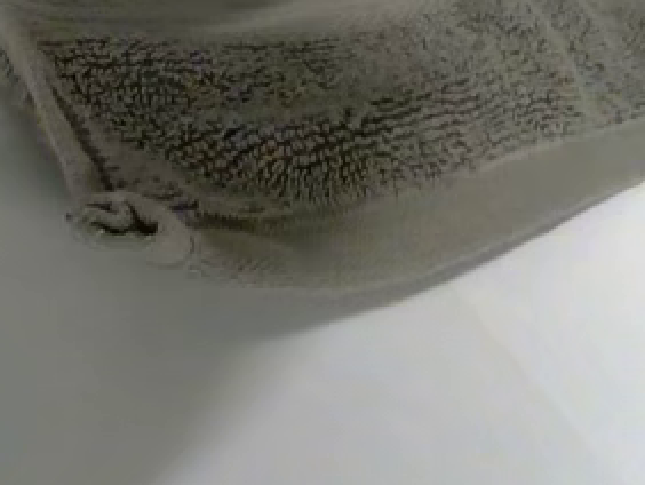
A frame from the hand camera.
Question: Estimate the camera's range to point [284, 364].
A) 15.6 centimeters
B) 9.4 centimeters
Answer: A)

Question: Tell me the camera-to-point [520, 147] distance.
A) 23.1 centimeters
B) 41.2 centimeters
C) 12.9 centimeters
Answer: A)

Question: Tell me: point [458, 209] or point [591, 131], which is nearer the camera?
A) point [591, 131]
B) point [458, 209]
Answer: B)

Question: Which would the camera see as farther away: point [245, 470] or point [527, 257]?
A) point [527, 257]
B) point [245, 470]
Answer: A)

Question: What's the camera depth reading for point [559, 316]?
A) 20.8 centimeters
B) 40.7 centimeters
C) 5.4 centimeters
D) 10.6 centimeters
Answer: A)

